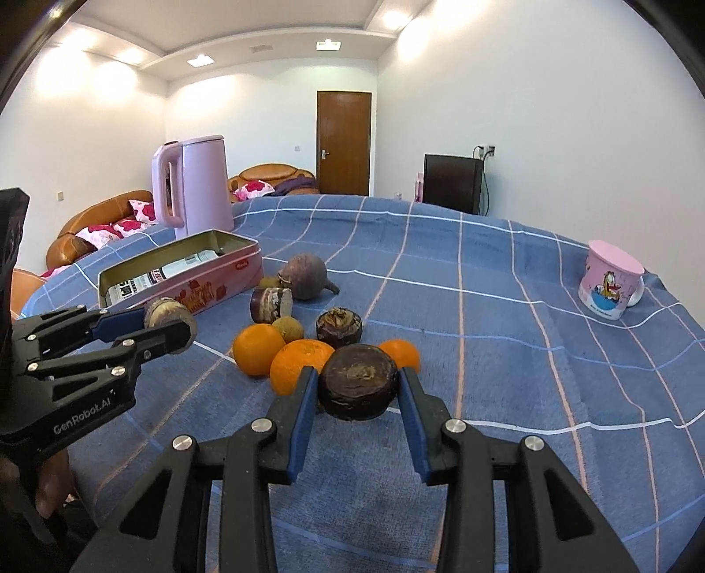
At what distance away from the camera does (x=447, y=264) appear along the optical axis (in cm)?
36.7

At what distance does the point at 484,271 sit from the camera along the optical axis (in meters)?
0.353

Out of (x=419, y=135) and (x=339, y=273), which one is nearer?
(x=339, y=273)

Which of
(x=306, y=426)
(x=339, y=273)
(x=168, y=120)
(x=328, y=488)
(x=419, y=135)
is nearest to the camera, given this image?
(x=306, y=426)

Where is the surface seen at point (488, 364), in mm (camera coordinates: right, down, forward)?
(104, 47, 189)

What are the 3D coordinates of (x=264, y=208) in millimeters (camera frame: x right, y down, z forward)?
(-193, -201, 528)

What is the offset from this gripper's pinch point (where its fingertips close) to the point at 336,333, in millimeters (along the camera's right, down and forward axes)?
(-15, -14, 73)

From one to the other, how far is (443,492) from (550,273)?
0.378m

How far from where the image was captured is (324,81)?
319.7cm

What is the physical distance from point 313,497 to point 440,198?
6.710 ft

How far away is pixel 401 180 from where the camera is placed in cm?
298.4

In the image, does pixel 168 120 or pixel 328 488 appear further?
pixel 168 120

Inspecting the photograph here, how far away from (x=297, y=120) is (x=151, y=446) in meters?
4.511

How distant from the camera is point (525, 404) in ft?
0.498

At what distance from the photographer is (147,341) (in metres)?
0.117

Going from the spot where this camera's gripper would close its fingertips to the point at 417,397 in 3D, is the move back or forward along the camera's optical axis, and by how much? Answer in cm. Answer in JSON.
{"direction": "back", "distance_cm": 3.8}

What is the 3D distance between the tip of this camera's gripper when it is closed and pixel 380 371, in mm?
21

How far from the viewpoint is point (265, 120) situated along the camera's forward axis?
10.992ft

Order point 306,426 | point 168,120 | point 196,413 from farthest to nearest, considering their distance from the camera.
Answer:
point 168,120
point 196,413
point 306,426

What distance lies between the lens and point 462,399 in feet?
0.532

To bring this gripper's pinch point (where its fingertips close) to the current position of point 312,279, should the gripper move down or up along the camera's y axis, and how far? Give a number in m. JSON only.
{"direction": "up", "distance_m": 0.059}

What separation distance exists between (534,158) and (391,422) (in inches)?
59.25

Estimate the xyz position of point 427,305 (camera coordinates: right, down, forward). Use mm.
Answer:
(73, 2, 268)

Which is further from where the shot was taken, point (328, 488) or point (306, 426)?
point (328, 488)

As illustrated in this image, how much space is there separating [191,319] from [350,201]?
1.285 ft

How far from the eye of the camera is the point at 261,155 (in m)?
3.606

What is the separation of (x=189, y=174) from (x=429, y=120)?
7.974 feet
